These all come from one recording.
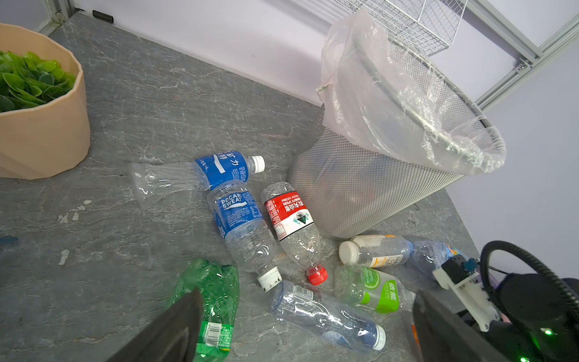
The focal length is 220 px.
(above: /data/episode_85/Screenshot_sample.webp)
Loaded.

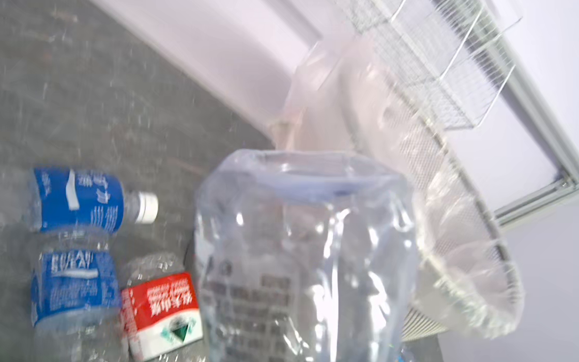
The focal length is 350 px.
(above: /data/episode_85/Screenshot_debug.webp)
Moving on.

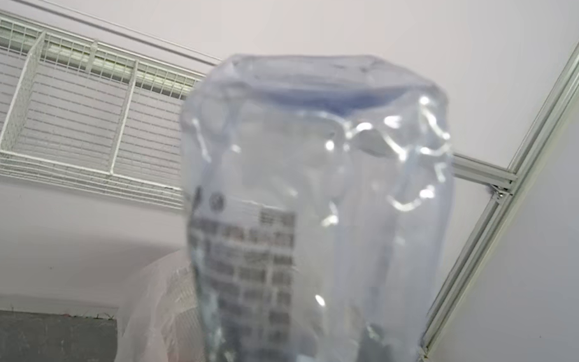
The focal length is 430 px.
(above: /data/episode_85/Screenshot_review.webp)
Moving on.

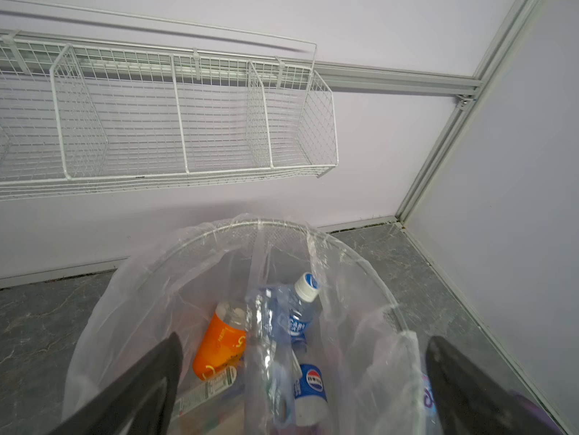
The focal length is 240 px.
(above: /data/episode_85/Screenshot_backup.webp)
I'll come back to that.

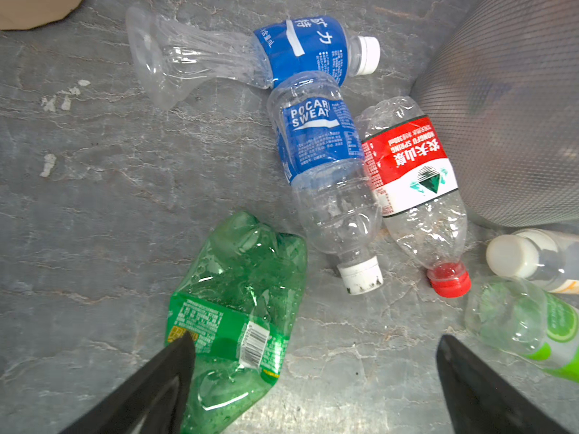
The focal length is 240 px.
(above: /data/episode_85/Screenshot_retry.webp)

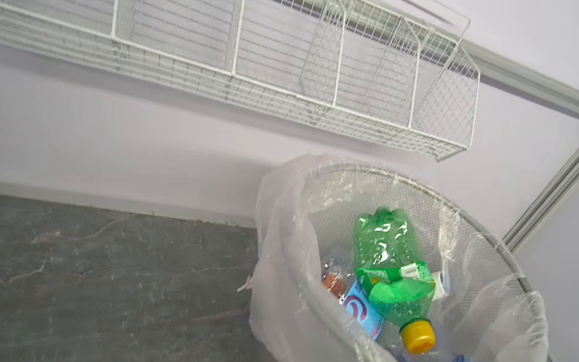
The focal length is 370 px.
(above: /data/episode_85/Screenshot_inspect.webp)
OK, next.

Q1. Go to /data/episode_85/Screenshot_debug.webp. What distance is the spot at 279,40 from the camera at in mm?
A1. About 627 mm.

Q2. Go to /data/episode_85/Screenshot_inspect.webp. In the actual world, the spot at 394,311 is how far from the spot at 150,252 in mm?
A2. I'd say 400 mm.

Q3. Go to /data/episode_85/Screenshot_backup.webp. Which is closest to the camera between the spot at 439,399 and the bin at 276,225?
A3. It's the spot at 439,399.

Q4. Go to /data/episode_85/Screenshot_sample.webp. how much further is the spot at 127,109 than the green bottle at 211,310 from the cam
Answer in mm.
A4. Something like 134 mm.

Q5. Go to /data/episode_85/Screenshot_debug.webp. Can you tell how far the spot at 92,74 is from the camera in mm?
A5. Approximately 468 mm.

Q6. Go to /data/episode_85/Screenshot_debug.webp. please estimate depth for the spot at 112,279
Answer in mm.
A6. Around 296 mm.

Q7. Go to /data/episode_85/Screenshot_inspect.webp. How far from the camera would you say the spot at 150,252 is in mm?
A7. 603 mm from the camera.

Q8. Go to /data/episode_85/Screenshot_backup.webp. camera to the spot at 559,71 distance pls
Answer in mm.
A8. Depth: 438 mm.

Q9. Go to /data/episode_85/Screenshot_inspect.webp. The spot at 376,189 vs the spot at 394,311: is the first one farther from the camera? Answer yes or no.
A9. Yes

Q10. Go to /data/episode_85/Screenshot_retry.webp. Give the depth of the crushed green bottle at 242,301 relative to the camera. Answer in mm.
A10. Approximately 175 mm.

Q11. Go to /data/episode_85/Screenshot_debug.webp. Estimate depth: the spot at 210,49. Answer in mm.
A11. Estimated at 635 mm.

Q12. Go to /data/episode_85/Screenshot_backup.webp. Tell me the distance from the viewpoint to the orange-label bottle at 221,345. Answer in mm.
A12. Its depth is about 328 mm.

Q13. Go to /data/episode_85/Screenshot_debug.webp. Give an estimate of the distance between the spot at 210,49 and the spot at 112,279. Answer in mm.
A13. About 453 mm, straight-line.

